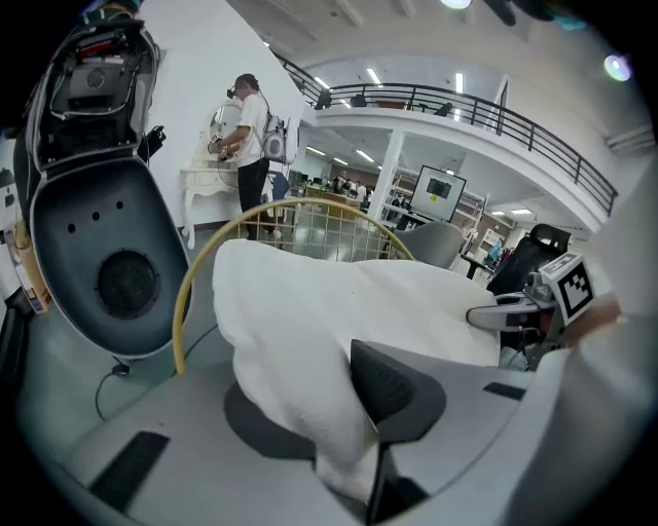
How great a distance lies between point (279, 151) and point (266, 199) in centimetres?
73.8

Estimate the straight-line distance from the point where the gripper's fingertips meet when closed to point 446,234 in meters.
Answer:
0.943

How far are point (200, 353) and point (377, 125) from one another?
169.71 inches

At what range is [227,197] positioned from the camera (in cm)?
165.8

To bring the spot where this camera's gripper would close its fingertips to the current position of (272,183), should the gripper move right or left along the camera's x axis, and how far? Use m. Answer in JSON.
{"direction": "left", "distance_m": 0.802}

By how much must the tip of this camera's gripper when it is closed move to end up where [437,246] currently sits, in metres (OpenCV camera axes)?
(0.620, -0.163, 0.706)

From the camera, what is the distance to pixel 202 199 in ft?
4.613

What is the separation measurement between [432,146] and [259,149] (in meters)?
3.877

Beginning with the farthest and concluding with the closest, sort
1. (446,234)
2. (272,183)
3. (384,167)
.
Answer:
(384,167) → (272,183) → (446,234)

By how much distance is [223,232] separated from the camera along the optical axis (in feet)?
0.744

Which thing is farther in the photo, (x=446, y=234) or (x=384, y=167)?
(x=384, y=167)

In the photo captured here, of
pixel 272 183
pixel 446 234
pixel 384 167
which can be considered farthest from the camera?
pixel 384 167

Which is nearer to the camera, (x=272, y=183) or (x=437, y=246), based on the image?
(x=437, y=246)

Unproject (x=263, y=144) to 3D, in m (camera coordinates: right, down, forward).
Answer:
(-0.561, -0.996, 1.036)

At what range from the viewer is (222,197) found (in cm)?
160.3

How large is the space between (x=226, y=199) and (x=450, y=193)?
2.455 meters

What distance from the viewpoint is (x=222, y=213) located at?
66.97 inches

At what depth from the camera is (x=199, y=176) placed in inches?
40.19

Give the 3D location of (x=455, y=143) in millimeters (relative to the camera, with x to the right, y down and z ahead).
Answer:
(2324, -2273, 1988)

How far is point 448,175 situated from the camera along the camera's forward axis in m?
1.085

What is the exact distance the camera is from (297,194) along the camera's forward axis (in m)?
5.181

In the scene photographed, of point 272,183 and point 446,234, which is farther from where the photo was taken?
point 272,183

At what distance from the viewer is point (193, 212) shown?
1388 mm

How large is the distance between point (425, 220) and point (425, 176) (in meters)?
0.422

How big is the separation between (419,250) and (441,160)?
437.6cm

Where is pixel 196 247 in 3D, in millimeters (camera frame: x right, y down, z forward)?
(-1358, -175, 1276)
